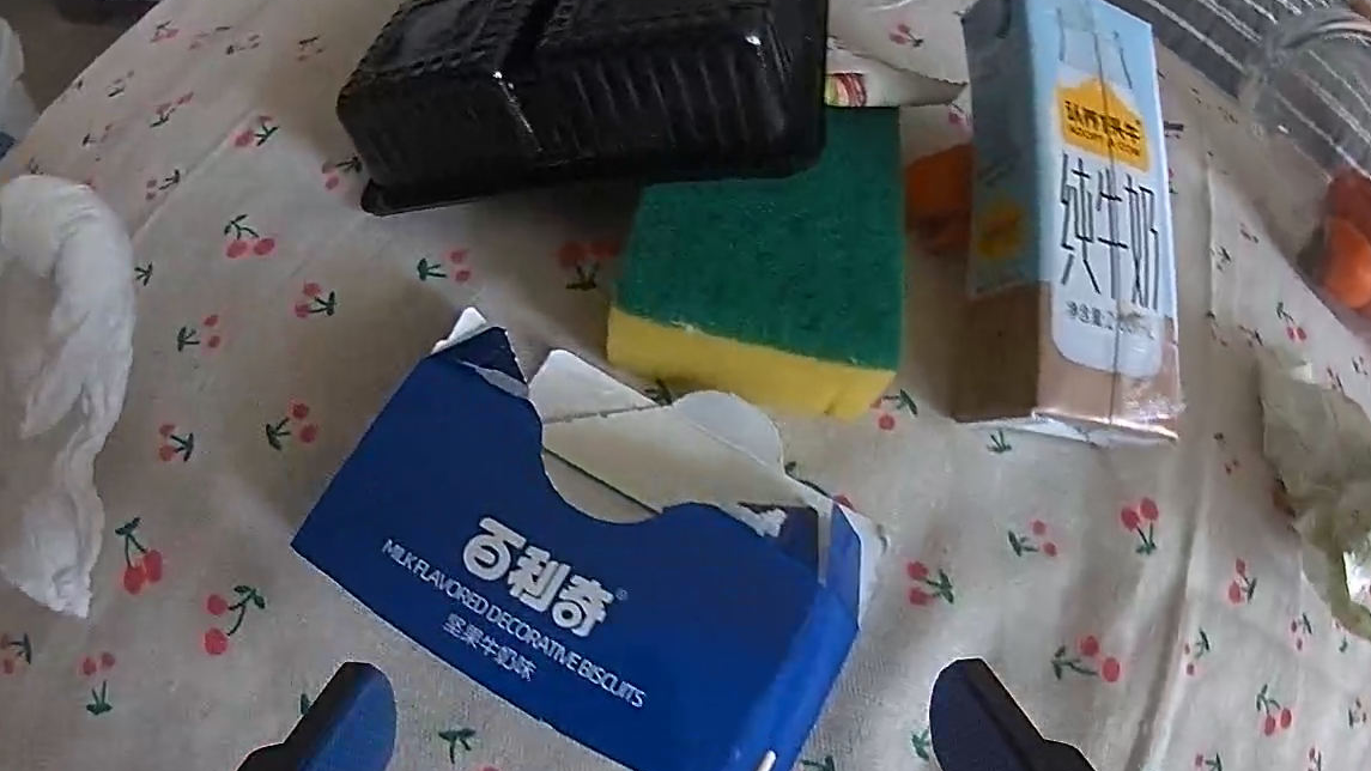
Is the torn blue biscuit box at 617,559 too wide for a 4 centimetres grip? yep
In the image, is the green-yellow sponge up or down from the torn blue biscuit box at 617,559? up
